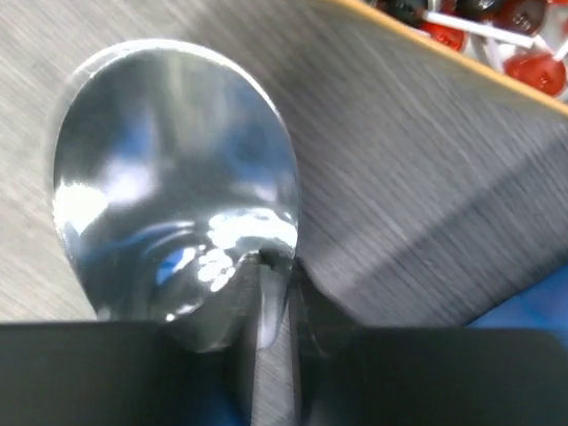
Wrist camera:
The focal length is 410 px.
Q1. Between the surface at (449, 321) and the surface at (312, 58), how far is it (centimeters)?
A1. Estimated: 12.4 centimeters.

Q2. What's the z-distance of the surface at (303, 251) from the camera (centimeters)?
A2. It's about 16.2 centimeters away.

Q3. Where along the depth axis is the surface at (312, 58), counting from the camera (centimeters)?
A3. The depth is 13.3 centimeters.

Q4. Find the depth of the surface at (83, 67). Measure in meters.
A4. 0.133 meters, roughly.

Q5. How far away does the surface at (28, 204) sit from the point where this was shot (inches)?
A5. Its depth is about 6.0 inches.

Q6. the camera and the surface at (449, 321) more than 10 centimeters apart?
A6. Yes

